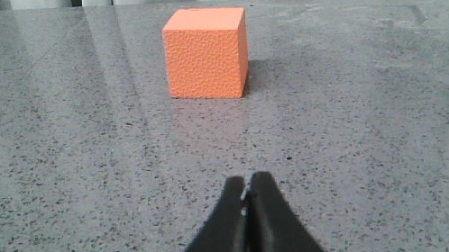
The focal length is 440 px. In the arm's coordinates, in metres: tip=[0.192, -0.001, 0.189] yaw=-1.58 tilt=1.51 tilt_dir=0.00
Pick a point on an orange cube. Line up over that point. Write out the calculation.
Orange cube: pixel (206, 52)
Spot straight below the gripper: below the image
Error right in the image ≈ -0.041 m
Error up in the image ≈ 0.235 m
Image right, in the arm's axes = (cos(yaw), sin(yaw)) = (cos(-1.58), sin(-1.58)) = (-0.009, -1.000)
Image up, in the arm's axes = (-sin(yaw), cos(yaw)) = (1.000, -0.009)
Move = error right × image right + error up × image up = -0.041 × (-0.009, -1.000) + 0.235 × (1.000, -0.009) = (0.235, 0.039) m
Goal = tip + move = (0.192, -0.001) + (0.235, 0.039) = (0.427, 0.038) m
Length of the move = √(0.235² + 0.039²) = 0.238 m
Already lined up (within 0.02 m)? 0.238 ≥ 0.02, so no
